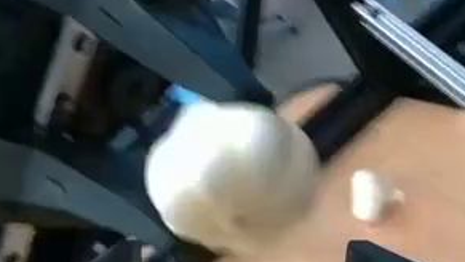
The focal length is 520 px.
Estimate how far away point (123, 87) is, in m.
0.18
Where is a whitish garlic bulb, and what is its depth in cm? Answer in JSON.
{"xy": [234, 165], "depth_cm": 9.9}
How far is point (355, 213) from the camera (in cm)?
40.9
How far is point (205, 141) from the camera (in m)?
0.10
